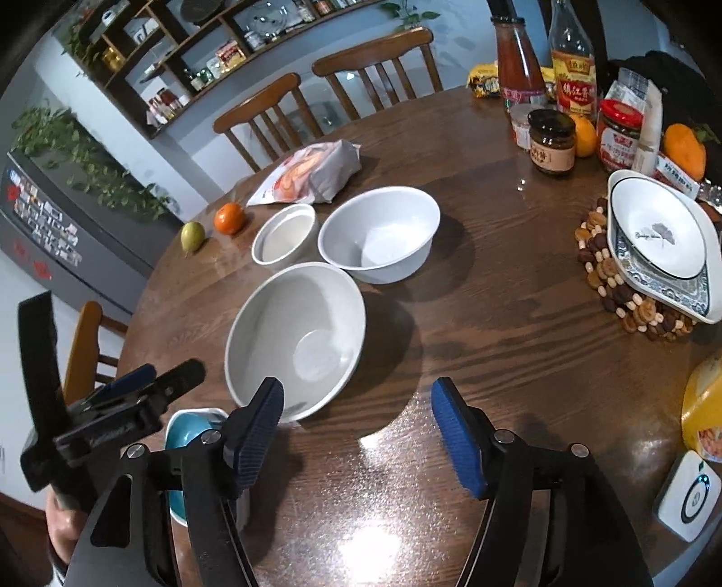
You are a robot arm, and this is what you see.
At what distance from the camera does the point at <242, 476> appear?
2.7 inches.
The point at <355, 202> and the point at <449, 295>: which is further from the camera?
The point at <355, 202>.
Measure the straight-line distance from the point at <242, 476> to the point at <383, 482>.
6.2 inches.
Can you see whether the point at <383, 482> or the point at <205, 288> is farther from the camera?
The point at <205, 288>.
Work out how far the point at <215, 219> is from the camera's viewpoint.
17.5 inches.
